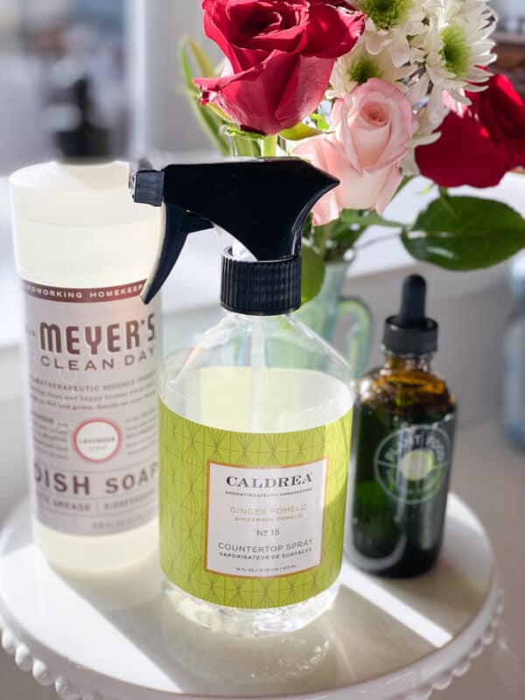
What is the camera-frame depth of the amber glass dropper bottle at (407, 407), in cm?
51.5
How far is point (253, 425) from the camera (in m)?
0.45
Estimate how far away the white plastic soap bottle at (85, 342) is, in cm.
48.1
